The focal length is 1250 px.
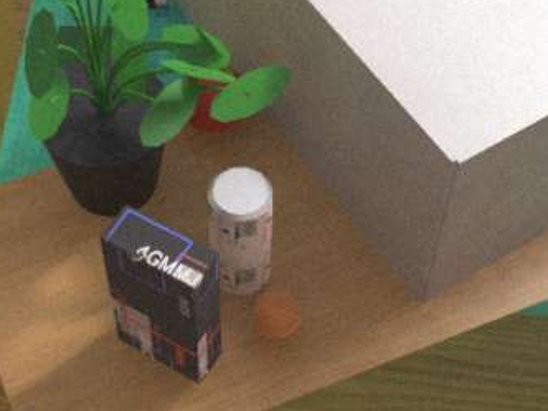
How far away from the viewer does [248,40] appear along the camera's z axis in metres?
1.183

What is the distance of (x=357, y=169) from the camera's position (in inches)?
43.43

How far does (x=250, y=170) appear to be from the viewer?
3.405ft

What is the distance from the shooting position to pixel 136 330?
1062 millimetres

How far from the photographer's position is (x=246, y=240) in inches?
41.04

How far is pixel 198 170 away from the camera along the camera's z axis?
3.932ft

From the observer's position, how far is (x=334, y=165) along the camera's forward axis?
114.6cm

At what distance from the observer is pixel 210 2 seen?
122.3 centimetres
